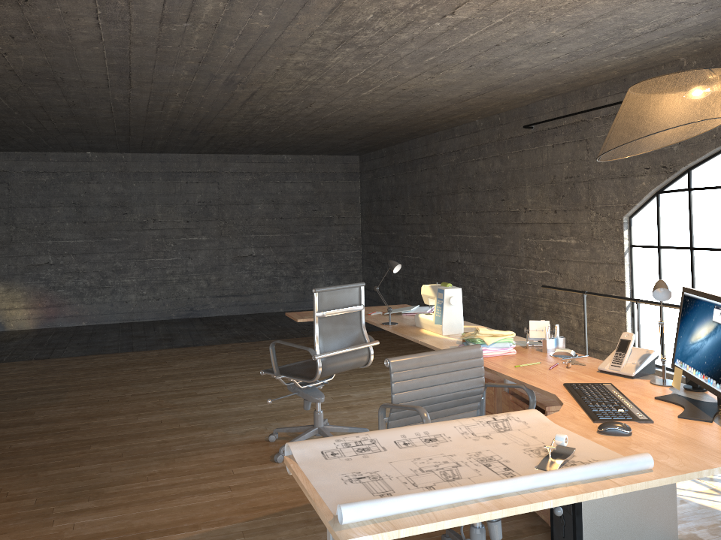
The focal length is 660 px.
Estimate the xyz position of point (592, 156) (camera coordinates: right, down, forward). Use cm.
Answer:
(200, -97, 562)

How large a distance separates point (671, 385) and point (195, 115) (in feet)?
17.7

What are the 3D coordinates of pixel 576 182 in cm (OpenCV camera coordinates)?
(193, -78, 585)

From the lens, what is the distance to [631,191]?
522cm

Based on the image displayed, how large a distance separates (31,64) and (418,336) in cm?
317

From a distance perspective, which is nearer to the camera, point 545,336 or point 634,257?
point 545,336

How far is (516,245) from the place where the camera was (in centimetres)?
684

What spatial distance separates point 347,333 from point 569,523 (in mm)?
1746

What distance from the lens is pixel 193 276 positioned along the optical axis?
10582 millimetres

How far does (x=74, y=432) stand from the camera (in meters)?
4.67

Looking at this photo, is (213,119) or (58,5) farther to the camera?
(213,119)

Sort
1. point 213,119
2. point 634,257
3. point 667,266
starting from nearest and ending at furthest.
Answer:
1. point 213,119
2. point 667,266
3. point 634,257

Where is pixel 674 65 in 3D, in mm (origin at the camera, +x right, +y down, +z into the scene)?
(2293, -1486, 4688)

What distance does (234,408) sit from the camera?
5.15m

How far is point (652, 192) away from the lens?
16.5 ft

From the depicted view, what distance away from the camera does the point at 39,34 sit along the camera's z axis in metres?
3.71

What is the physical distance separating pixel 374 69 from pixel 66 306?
23.5 ft

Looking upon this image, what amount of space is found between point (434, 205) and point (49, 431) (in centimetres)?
535

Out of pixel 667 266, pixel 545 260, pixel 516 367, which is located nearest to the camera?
pixel 516 367

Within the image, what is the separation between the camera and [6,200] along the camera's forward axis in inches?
379

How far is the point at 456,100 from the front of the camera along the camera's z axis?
6.13 meters

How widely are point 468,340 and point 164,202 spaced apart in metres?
8.02

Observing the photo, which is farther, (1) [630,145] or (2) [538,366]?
(2) [538,366]
